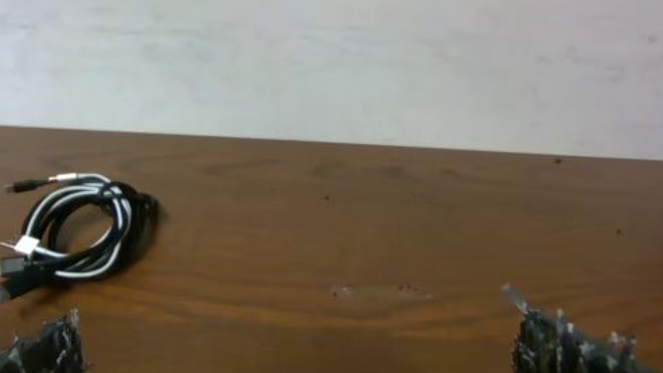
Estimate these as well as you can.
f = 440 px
Q1. Can you tell how far the surface at (x=304, y=276) is from the camera in centimeters? Leave out the unit.
A1. 36.7

Q2. What is the depth value of the surface at (x=254, y=329) in centimeters? Leave out the unit.
A2. 31.0

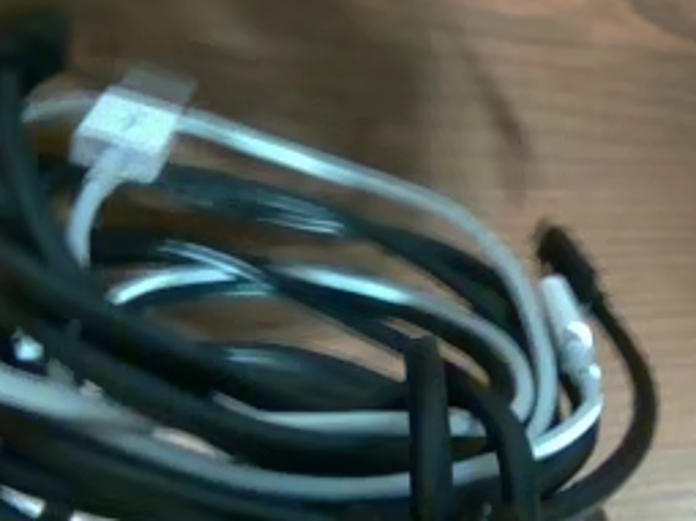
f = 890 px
Q3. Can you tell how far the surface at (x=143, y=511) is from the camera in centimeters? Leave out the unit.
A3. 11.7

Q4. What is the depth value of the surface at (x=618, y=91) in centimeters? Leave out the unit.
A4. 23.0

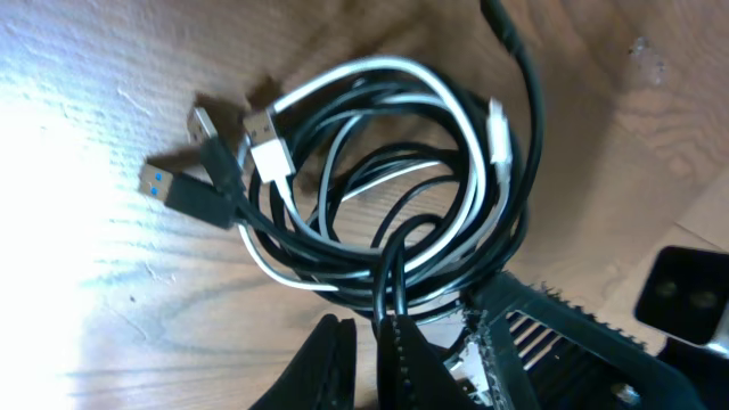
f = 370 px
Q5. Can you tell how far the surface at (x=194, y=222) is from the camera in centimeters? Leave out the unit.
A5. 17.3

Q6. What is the depth value of the surface at (x=201, y=137) in centimeters? Leave out the unit.
A6. 14.4

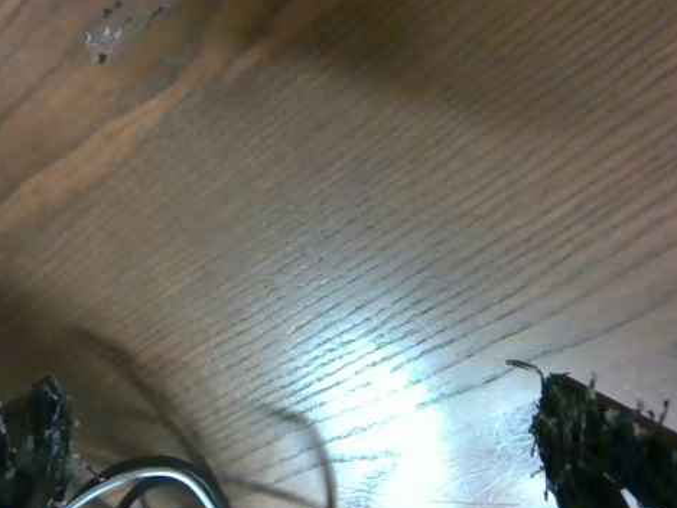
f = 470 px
Q7. Can you tell how far the surface at (x=426, y=260) is from the camera in centimeters? Leave out the unit.
A7. 19.5

Q8. What is the depth value of the surface at (x=338, y=446) in centimeters? Leave out the unit.
A8. 21.9

